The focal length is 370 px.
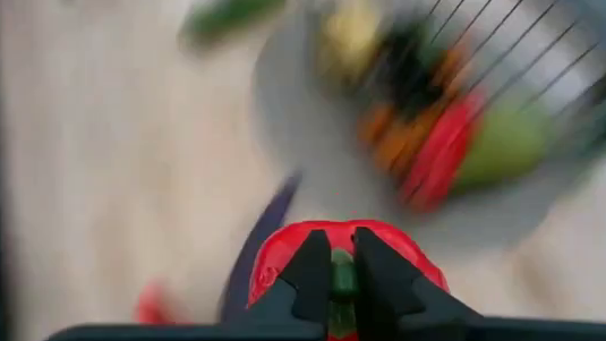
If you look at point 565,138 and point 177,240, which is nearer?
point 177,240

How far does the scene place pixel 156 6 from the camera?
0.451 m

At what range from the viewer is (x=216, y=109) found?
399 mm

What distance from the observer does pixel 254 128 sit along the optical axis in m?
0.394

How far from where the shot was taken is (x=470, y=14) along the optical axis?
1.640 ft

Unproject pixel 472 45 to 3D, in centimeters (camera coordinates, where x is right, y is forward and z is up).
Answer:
(21.7, 47.6, 15.9)

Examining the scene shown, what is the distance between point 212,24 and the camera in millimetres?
442

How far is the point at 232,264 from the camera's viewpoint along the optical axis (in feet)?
1.088

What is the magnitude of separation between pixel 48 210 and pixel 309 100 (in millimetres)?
280

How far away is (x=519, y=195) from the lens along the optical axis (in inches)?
15.35

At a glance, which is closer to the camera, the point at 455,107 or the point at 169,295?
the point at 169,295

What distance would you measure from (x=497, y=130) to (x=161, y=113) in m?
0.337

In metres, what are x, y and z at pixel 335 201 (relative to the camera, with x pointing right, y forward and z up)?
(0.033, 0.367, -0.030)

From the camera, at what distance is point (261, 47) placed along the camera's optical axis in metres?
0.440

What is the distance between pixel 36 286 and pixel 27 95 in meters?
0.203

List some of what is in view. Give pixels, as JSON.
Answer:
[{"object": "red pepper", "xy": [335, 249]}]

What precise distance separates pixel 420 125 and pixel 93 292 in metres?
0.334

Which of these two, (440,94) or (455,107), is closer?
(455,107)
